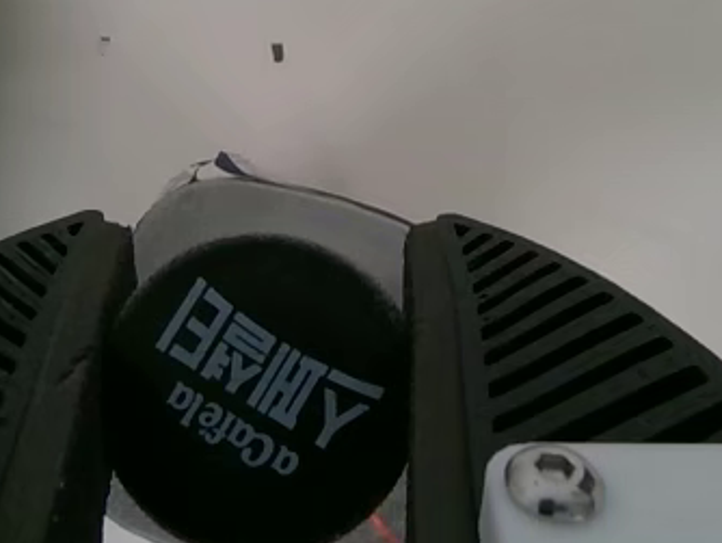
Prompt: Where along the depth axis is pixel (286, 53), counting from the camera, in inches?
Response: Pixel (286, 53) sits about 11.0 in away.

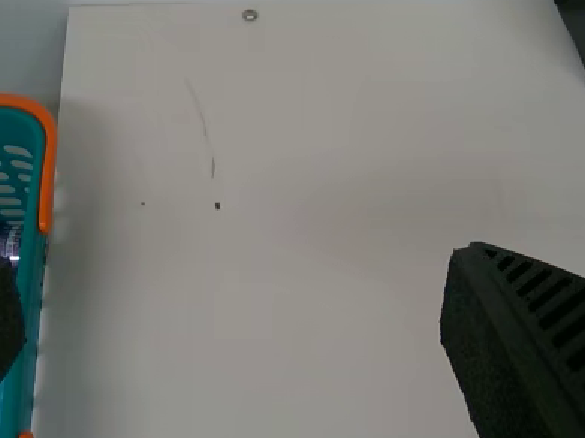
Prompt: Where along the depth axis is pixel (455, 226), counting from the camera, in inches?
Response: Pixel (455, 226) sits about 18.3 in away.

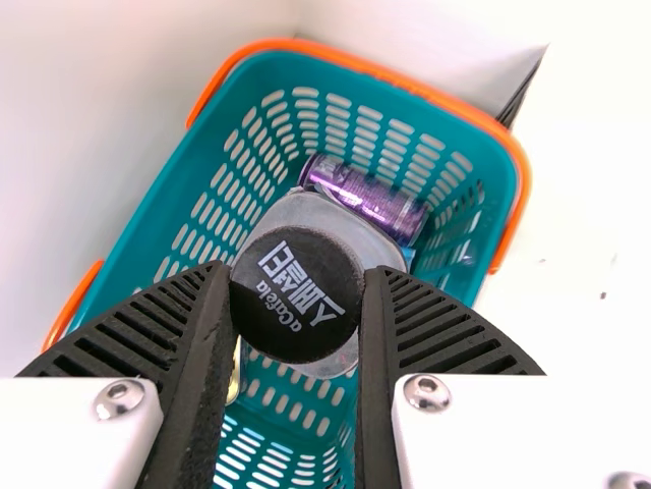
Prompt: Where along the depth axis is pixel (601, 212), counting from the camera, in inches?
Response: Pixel (601, 212) sits about 14.2 in away.

